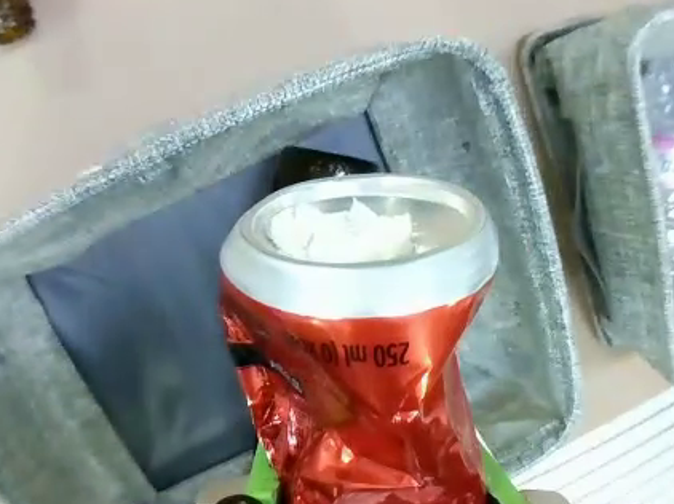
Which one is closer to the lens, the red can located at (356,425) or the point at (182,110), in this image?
The red can located at (356,425)
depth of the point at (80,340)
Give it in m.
0.309m
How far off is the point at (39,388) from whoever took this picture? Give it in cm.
29.3cm
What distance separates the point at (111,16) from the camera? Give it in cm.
29.8cm
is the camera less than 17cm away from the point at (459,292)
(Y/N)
Y
